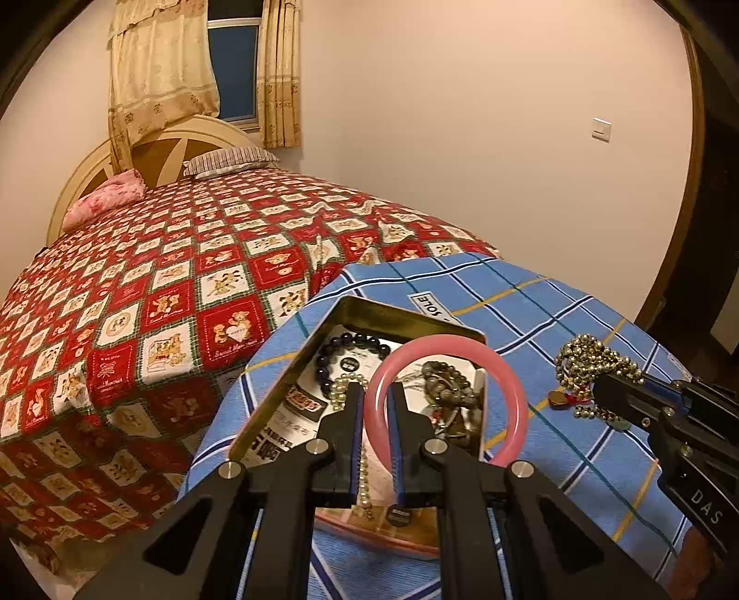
**Where along the depth axis is point (x=376, y=375), counting from the camera in inches?**
About 5.1 in

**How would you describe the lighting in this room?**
Warm indoor lighting

**Is the open gold tin box at (x=370, y=309) further away from the camera than point (x=320, y=136)? (Y/N)**
N

**Depth estimate for point (x=547, y=115), please. Report lengths in inches.**
About 34.2 in

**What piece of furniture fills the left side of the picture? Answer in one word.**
Bed

**Can you measure point (x=376, y=375) to the open gold tin box at (x=370, y=309) in inches?**
About 6.3 in

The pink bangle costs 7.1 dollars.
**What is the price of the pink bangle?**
7.1 dollars

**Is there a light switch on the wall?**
Yes, there is a white switch on the wall at the right.

